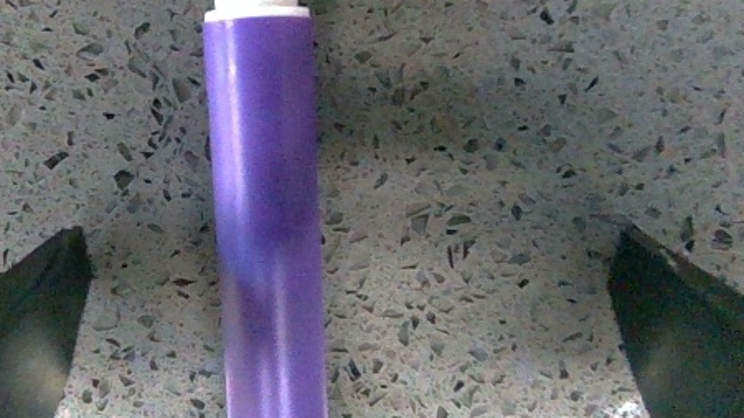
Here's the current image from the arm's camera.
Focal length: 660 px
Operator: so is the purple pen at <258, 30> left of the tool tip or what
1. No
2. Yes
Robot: 2.
